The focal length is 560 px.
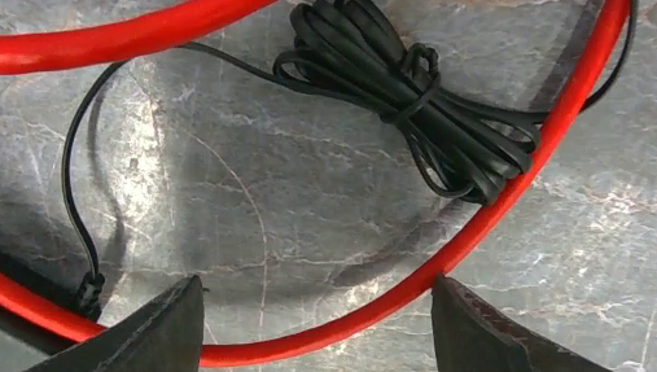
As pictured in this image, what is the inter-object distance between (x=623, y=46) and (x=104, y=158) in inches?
5.21

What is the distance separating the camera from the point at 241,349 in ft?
0.493

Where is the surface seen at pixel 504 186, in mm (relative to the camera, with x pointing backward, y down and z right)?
(-145, 0, 45)

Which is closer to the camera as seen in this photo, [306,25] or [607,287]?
[306,25]

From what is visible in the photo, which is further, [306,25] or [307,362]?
[307,362]

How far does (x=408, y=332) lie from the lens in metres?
0.167

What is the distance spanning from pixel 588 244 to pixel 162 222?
0.120 meters

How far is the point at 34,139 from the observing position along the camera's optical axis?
13.8cm

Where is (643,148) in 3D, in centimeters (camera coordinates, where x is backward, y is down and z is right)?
(-15.2, -1.0, 8.5)

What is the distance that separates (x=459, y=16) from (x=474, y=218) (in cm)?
5.1

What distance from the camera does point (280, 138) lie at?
5.62 inches

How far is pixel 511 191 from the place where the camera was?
5.71 inches

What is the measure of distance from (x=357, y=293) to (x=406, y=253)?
1.8 centimetres

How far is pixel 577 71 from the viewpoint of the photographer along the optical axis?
0.139m

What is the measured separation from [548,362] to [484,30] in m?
0.082

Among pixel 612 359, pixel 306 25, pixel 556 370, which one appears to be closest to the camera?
pixel 556 370

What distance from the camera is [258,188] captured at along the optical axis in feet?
0.483

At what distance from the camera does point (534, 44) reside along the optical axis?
140mm

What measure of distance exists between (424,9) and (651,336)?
12.6cm

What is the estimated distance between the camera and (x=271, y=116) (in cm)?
14.1

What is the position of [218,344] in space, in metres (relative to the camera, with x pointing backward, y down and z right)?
(-0.163, 0.047, -0.033)

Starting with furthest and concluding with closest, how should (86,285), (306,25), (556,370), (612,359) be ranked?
(612,359) → (86,285) → (306,25) → (556,370)
